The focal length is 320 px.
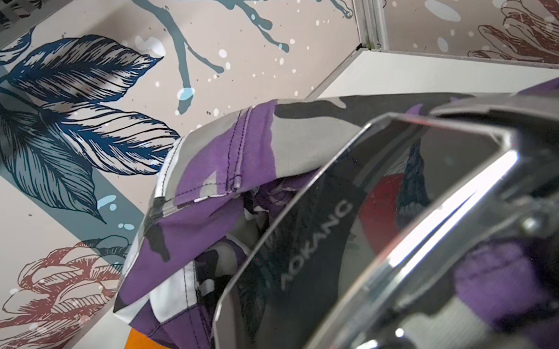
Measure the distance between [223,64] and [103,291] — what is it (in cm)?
39.7

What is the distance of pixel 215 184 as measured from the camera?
0.181 meters

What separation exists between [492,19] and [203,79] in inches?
18.52

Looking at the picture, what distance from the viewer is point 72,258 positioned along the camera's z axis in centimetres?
45.7

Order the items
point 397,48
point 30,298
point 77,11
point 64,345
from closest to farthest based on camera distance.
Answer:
point 77,11 < point 30,298 < point 64,345 < point 397,48

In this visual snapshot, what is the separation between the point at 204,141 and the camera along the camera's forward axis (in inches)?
8.44

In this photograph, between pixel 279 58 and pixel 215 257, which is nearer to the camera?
pixel 215 257

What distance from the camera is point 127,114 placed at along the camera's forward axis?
0.458m

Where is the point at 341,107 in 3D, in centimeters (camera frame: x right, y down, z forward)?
(3.6, -3.8, 20.1)

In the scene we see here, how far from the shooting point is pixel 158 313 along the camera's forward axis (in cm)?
22.9

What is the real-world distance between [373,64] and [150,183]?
0.457 metres

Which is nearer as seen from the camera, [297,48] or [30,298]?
[30,298]

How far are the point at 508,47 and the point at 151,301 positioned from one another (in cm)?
64.2

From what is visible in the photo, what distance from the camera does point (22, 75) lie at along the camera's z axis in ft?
1.199

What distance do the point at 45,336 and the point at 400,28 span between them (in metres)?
0.809

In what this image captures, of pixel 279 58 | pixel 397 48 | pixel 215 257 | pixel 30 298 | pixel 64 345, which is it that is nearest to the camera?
pixel 215 257

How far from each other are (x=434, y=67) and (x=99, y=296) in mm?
652

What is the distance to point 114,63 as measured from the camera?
42.8 centimetres

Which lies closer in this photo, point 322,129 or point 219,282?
point 322,129

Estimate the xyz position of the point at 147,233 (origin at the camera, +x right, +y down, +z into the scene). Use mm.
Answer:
(-82, 34, 195)

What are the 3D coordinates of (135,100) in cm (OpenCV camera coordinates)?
(-20.9, -10.0, 46.0)

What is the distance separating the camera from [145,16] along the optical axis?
437mm

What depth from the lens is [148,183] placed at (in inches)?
19.93
